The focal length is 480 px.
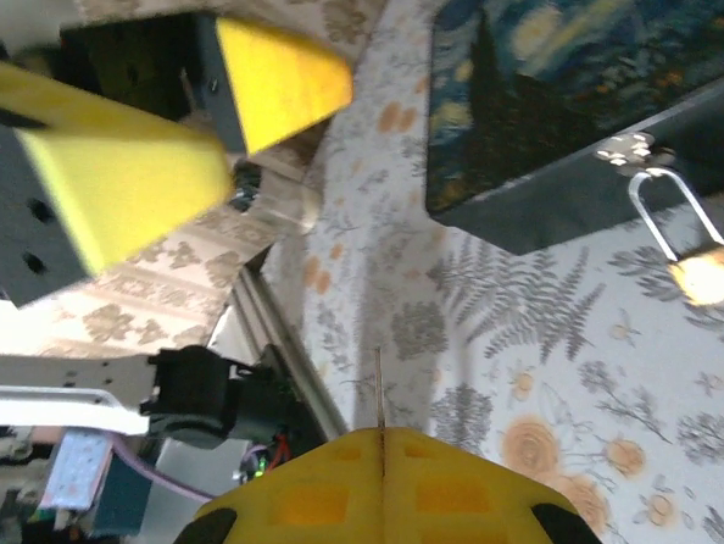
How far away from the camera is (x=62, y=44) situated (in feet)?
0.528

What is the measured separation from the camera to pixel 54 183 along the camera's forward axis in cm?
9.9

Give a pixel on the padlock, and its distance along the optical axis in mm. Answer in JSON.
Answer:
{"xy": [711, 275], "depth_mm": 212}

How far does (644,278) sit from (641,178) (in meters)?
0.068

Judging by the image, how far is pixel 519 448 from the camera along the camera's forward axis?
0.957ft

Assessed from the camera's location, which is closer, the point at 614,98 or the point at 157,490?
the point at 614,98

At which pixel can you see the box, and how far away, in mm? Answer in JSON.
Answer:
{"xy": [568, 100], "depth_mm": 228}

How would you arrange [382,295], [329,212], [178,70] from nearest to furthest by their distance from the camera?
1. [178,70]
2. [382,295]
3. [329,212]

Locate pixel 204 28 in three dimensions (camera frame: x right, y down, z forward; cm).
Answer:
(-6.1, -9.4, 18.5)

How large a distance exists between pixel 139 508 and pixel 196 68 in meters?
0.852

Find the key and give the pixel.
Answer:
(379,390)

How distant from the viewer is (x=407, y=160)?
0.485m

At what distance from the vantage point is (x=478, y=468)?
7.2cm

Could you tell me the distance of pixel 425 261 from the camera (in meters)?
0.416

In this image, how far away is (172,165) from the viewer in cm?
10.8

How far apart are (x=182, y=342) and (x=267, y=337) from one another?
24.7 cm

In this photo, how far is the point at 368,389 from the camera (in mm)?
431

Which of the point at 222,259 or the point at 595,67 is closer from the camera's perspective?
the point at 595,67

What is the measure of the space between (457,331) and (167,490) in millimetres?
634

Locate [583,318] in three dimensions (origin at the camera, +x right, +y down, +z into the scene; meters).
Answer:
(0.133, 0.028, 0.282)
